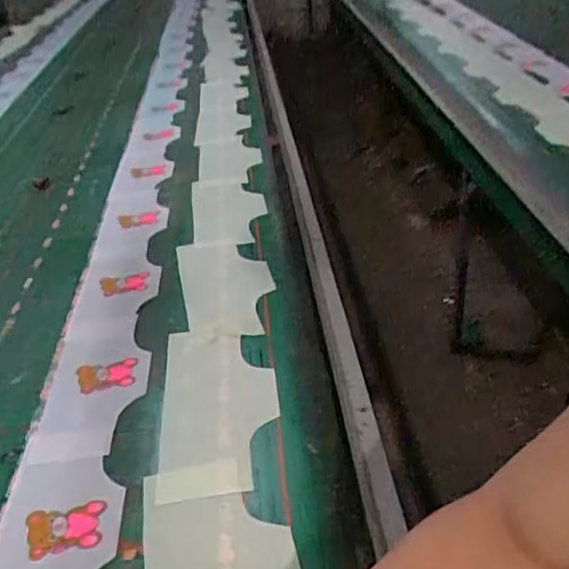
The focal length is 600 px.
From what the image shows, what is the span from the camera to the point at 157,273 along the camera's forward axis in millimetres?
1066

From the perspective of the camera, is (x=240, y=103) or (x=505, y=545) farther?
(x=240, y=103)

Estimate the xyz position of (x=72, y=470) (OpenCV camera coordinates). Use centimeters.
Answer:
(-25.4, 22.3, 71.7)

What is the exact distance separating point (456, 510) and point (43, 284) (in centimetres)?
82.9

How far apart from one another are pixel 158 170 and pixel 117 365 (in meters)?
0.622

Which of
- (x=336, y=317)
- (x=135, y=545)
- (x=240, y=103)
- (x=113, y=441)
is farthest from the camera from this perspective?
(x=240, y=103)

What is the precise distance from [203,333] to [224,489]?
271mm

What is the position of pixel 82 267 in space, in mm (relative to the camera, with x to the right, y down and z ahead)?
(-360, -30, 1065)

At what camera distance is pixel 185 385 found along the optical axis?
819mm

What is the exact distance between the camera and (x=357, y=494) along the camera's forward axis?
0.706 meters

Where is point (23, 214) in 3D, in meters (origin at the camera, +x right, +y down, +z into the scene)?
(-0.582, -0.156, 1.336)

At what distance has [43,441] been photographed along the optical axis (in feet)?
2.468

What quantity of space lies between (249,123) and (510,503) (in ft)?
4.635

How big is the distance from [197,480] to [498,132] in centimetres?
118.1

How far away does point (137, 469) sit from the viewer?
71.4 cm

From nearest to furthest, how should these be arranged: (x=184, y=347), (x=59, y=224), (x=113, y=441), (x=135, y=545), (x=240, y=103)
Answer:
(x=135, y=545)
(x=113, y=441)
(x=184, y=347)
(x=59, y=224)
(x=240, y=103)

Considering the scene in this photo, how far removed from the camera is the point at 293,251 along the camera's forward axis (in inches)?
41.32

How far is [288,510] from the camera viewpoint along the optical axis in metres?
0.662

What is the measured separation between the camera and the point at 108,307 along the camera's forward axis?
0.981 meters

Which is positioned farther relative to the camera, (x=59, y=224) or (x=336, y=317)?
(x=59, y=224)

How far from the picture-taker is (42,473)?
714mm

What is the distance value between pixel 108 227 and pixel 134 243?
0.058 m

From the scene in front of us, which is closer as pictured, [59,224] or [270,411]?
[270,411]
